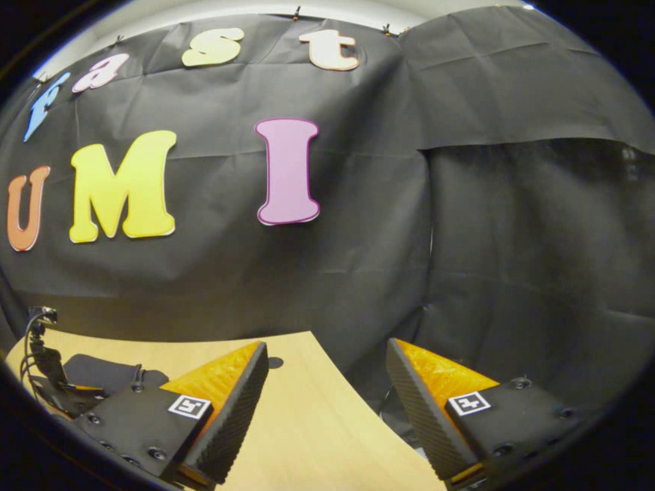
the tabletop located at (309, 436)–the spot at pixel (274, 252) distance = 52.5cm
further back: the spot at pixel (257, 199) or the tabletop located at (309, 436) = the spot at pixel (257, 199)
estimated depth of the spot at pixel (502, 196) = 56.5cm
